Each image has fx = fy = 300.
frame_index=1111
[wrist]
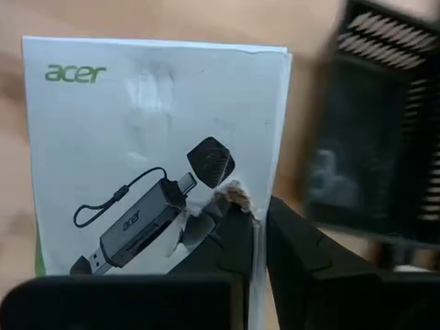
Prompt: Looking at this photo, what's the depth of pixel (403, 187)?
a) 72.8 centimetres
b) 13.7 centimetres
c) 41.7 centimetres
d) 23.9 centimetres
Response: d

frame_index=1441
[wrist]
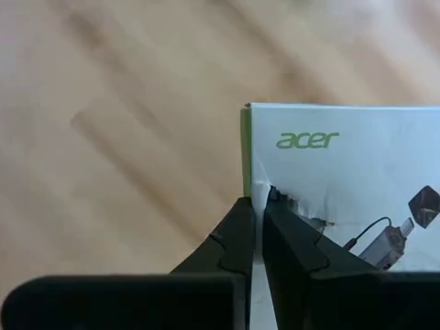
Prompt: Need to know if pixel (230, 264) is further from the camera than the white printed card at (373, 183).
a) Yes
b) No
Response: b

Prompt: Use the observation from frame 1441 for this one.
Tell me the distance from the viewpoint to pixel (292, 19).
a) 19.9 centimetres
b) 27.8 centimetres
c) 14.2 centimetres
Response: b

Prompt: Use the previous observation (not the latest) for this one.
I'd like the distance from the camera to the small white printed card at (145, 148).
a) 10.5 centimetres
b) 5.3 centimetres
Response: a

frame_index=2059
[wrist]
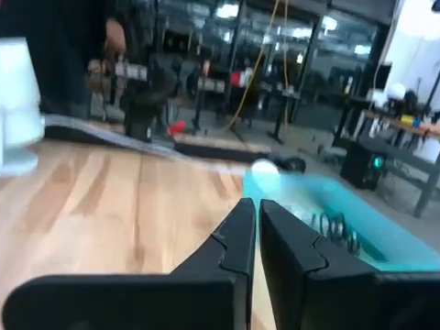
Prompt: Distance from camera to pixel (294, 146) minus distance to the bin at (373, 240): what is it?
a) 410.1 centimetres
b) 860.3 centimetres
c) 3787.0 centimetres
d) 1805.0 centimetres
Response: a

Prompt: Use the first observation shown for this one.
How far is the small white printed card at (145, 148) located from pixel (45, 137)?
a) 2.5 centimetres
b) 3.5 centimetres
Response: b

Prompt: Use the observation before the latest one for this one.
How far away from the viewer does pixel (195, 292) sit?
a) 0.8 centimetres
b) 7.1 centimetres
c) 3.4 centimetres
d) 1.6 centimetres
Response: c

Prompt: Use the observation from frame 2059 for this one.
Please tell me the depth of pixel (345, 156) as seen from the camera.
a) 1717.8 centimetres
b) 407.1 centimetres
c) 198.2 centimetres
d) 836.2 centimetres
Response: b

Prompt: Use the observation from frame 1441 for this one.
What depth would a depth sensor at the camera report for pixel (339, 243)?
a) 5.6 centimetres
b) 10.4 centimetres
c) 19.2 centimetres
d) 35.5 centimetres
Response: b

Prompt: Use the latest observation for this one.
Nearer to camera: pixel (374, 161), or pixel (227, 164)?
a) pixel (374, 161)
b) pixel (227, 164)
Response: b

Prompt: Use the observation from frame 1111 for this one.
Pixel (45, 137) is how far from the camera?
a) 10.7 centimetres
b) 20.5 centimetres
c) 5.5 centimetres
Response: a

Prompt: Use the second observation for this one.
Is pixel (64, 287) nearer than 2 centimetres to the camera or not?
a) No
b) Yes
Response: a

